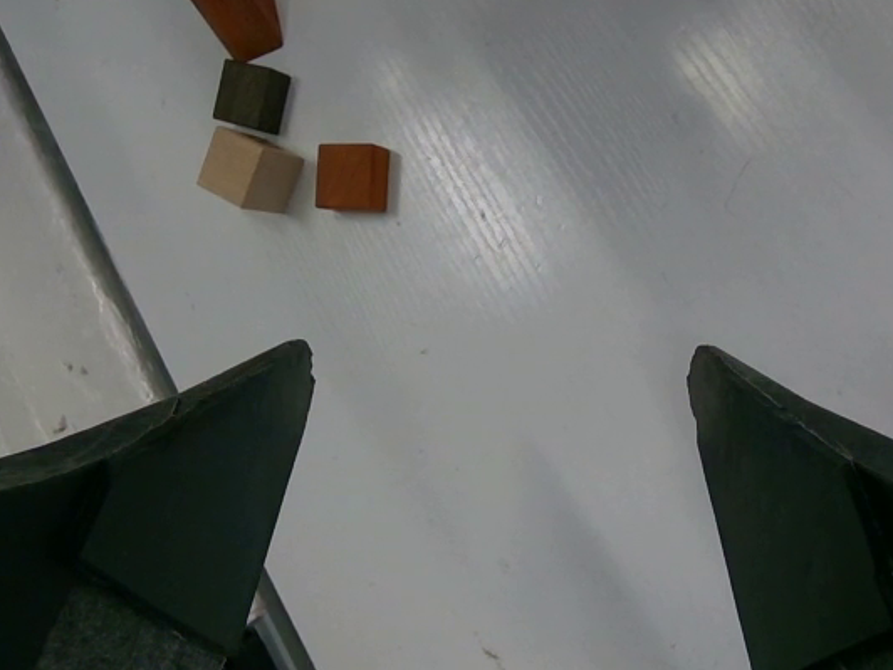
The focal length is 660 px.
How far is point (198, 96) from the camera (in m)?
0.342
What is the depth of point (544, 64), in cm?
28.1
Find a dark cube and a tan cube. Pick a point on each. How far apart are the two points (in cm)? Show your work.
Dark cube: at (252, 91), depth: about 31.4 cm
Tan cube: at (249, 172), depth: about 29.5 cm
Gap in the image plane: about 4.2 cm
Depth gap = 31.4 - 29.5 = 1.9 cm
Distance = sqrt(gap in the image plane^2 + depth gap^2) = sqrt(4.2^2 + 1.9^2) = 4.6 cm
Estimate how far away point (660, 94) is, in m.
0.266
